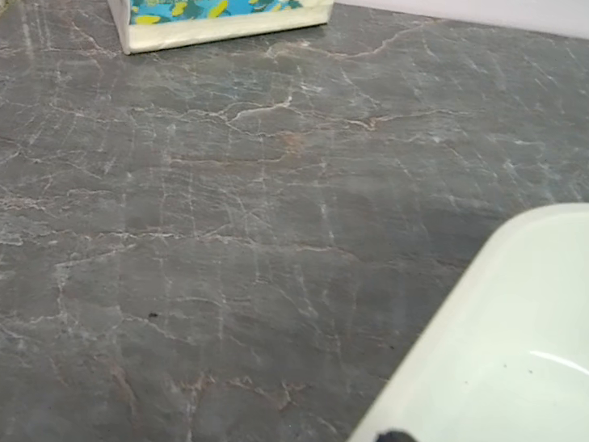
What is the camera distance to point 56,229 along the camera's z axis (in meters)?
0.239

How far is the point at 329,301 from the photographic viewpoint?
241mm

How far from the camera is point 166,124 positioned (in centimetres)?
29.7

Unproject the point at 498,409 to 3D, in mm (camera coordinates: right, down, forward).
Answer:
(66, 60, 222)

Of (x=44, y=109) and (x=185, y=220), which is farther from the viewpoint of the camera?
(x=44, y=109)

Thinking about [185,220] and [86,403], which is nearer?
[86,403]

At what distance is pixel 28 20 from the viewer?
0.346m

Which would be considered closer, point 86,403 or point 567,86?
point 86,403

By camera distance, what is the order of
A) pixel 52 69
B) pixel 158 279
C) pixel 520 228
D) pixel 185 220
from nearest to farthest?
pixel 520 228 → pixel 158 279 → pixel 185 220 → pixel 52 69

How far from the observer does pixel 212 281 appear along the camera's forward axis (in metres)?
0.237

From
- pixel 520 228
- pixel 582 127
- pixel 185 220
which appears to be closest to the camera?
pixel 520 228

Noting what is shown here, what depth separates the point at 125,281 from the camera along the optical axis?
9.02 inches

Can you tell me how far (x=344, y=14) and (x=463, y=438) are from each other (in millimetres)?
281

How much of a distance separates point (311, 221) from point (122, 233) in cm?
8.9

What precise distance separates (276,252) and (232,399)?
69mm

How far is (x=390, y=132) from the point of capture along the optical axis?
323mm

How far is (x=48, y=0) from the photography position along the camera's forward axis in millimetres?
365

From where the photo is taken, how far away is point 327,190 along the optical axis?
0.285 m

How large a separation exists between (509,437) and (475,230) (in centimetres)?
9.3

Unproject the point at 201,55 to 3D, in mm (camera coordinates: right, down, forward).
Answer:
(-61, -101, 345)

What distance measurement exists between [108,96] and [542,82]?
0.869ft

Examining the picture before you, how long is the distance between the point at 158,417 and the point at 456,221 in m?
0.164

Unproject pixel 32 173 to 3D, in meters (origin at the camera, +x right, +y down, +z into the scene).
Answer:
(-0.134, -0.022, 0.259)
